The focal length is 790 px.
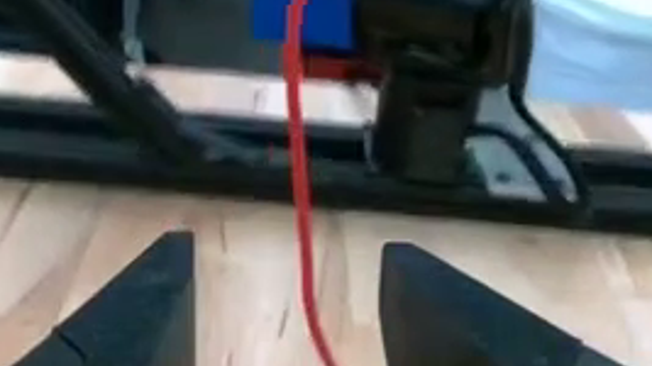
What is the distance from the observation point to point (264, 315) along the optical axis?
363mm

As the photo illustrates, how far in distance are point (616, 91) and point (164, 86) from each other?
3.868ft

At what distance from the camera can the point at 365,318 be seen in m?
0.372

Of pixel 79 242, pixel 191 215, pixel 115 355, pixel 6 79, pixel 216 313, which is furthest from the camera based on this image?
pixel 6 79

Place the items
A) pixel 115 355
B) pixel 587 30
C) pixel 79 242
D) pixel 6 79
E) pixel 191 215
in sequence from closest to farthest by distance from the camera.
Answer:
pixel 115 355
pixel 79 242
pixel 191 215
pixel 6 79
pixel 587 30

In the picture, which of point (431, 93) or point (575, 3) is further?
point (575, 3)

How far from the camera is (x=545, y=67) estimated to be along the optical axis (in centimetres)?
161.6

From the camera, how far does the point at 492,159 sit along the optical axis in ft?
1.519

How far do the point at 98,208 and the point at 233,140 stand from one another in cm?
9.5

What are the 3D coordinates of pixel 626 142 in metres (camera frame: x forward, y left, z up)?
(0.576, -0.204, 0.029)

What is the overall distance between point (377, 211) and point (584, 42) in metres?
1.197

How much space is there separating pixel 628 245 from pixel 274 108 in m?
0.241

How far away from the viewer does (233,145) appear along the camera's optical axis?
44.9 cm

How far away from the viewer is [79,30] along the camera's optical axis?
15.88 inches

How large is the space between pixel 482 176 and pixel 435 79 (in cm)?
6.7

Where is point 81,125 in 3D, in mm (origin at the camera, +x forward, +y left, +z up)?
(466, 149, 35)

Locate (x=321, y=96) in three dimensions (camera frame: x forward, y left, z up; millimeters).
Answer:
(586, 5, 64)

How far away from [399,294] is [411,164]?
0.354 m

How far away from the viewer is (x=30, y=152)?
43.1 centimetres

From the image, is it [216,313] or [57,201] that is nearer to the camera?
[216,313]

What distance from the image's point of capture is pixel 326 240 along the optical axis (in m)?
0.424

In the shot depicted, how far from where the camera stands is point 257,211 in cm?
44.1

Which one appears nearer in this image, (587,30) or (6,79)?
(6,79)
